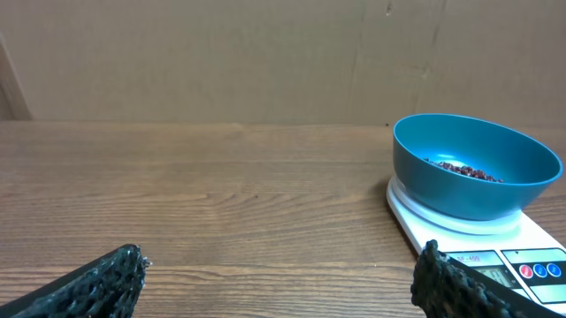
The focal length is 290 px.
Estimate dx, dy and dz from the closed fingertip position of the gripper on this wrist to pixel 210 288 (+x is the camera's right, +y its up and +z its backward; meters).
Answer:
(-0.070, -0.090, -0.180)

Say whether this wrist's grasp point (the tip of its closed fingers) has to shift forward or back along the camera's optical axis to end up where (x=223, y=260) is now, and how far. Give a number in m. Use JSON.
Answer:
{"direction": "forward", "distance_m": 0.209}

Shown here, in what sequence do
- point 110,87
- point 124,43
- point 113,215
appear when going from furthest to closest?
point 110,87, point 124,43, point 113,215

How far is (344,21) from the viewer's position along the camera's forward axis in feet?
1.723

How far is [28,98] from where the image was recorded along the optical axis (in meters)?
0.583

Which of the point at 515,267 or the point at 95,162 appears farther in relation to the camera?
the point at 95,162

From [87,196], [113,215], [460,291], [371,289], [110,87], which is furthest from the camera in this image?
[110,87]

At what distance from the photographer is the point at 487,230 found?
0.993ft

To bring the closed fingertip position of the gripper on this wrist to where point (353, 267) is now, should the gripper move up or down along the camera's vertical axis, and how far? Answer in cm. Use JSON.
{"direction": "down", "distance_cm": 7.9}

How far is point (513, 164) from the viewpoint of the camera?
1.164ft

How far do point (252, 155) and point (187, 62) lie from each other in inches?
9.17

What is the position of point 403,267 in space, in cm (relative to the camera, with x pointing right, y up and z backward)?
(12.6, -11.4, -30.1)

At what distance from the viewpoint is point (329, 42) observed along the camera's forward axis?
54.4cm

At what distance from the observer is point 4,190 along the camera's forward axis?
397mm

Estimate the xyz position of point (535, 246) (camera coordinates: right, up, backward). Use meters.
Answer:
(0.267, -0.092, -0.302)

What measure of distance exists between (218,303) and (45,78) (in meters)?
0.591

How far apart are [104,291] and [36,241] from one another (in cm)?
33.9

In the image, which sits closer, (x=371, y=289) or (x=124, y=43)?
(x=371, y=289)

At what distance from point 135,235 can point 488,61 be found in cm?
68.8

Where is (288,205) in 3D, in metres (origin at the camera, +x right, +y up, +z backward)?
(0.006, -0.061, -0.385)

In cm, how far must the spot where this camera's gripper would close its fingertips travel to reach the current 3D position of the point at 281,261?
22.2

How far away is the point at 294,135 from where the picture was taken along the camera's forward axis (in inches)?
22.53

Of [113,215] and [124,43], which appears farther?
[124,43]

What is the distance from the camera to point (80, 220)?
0.351m

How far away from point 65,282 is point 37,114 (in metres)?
0.725

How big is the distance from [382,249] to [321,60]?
1.249 feet

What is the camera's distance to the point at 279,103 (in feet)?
1.983
